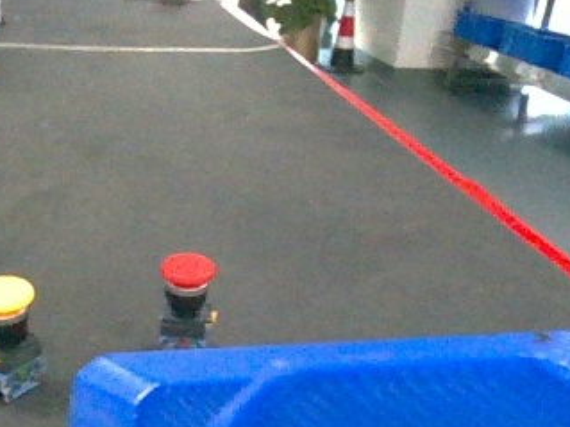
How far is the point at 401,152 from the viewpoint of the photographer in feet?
3.426

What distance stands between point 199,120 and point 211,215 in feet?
1.086

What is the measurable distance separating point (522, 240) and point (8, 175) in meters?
0.589

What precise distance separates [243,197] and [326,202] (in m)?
0.096

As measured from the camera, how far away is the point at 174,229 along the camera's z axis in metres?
0.748

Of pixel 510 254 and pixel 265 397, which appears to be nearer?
pixel 265 397

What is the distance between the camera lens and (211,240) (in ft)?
2.407

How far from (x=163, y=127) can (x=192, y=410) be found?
3.242 feet

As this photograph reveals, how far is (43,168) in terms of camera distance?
2.833 ft

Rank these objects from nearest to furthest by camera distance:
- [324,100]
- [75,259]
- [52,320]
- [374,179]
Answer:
[52,320], [75,259], [374,179], [324,100]

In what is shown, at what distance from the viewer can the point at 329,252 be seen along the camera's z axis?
736 millimetres

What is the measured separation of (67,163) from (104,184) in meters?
0.084

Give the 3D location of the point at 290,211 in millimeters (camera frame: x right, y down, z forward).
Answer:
(5, 0, 818)

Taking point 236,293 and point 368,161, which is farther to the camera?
point 368,161

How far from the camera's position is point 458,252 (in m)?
0.767

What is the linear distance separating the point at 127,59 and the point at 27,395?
39.68 inches

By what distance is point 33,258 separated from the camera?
25.91 inches

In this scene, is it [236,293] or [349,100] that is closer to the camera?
[236,293]

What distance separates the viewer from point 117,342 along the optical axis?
0.542 metres

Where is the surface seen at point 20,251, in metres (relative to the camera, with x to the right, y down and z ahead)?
(-0.249, 0.036, 0.671)

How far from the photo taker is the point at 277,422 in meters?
0.070

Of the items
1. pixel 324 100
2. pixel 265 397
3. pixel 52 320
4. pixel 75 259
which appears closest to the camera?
pixel 265 397

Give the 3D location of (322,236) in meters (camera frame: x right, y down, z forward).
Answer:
(0.039, 0.026, 0.771)
